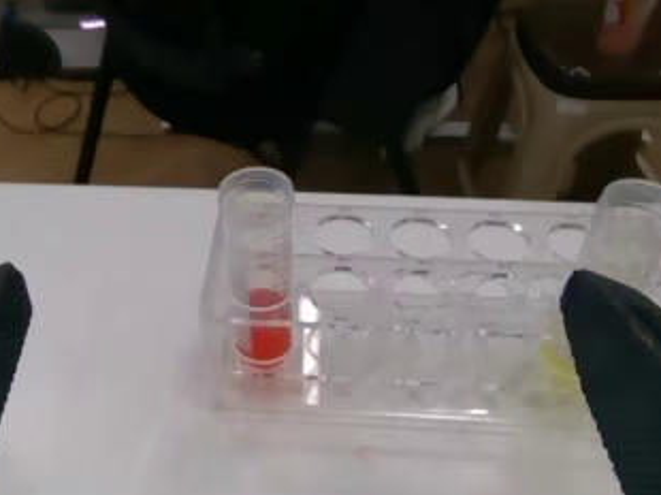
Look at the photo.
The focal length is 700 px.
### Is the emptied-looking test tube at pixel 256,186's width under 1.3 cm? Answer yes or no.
No.

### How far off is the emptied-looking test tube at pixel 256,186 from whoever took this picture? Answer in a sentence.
The camera sees the emptied-looking test tube at pixel 256,186 at a depth of 11 in.

